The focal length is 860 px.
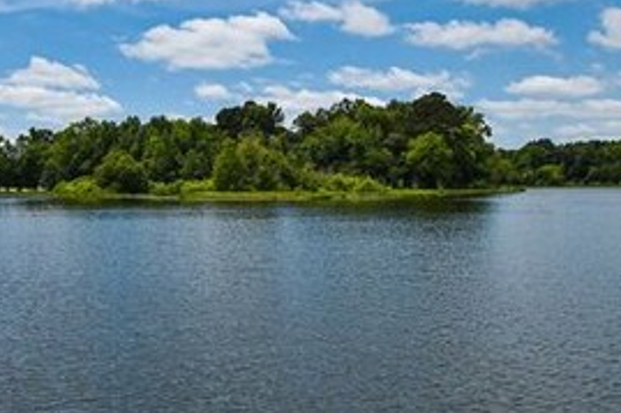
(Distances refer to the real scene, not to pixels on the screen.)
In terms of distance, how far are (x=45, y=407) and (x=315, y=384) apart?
777 centimetres

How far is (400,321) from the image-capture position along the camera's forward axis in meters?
35.4

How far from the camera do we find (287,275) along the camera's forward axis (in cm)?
4858

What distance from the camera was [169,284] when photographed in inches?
1745

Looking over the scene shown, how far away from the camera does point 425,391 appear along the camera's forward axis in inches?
989

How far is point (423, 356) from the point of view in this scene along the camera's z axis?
29.4m

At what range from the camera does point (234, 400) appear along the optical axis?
2329 centimetres

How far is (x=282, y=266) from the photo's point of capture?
53.0 m

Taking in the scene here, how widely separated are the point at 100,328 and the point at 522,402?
15.6 meters

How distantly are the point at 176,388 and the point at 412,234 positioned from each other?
182 ft

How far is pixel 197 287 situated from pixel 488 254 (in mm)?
24959

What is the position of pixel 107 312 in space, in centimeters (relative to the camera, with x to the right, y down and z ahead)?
(-862, 455, 3575)

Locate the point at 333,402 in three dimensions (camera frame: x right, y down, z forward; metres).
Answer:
(0.50, 5.20, 23.52)

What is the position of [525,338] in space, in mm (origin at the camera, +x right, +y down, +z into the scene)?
(7453, 4710, 33081)

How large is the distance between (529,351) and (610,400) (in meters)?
5.86

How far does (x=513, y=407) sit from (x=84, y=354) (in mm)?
13208

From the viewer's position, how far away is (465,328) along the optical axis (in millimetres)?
34383

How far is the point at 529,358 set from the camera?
97.3 ft
